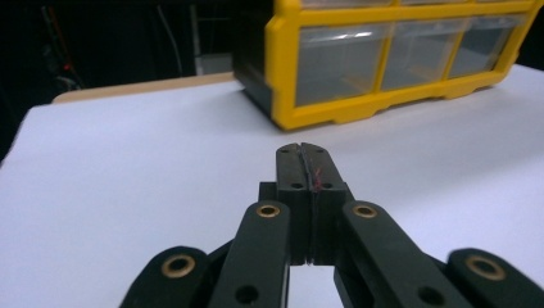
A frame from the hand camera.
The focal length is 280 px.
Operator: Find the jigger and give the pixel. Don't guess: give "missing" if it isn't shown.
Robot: missing
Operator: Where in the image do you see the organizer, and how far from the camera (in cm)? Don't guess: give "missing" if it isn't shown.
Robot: (397, 58), 33 cm
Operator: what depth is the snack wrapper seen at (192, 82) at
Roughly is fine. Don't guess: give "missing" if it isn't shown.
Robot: missing
